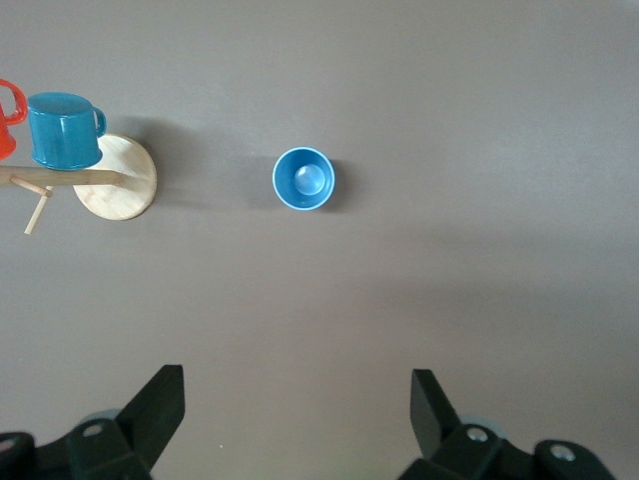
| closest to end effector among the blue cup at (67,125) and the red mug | The red mug. |
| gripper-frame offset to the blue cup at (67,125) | 28.1 cm left, 17.3 cm up, 28.8 cm forward. |
